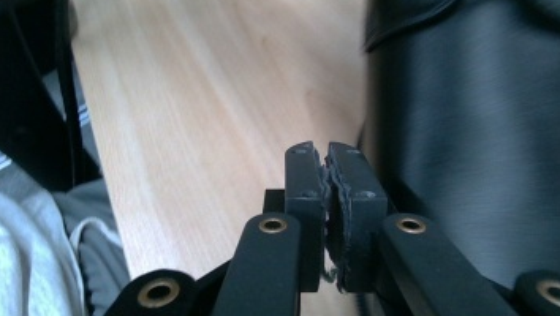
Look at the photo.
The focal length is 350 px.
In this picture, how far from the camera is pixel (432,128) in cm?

about 8.1 centimeters

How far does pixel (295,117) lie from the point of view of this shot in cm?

about 18.9 centimeters

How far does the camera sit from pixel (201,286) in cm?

about 6.2 centimeters

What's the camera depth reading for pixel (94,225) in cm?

about 21.6 centimeters

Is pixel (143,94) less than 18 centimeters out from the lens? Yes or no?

no

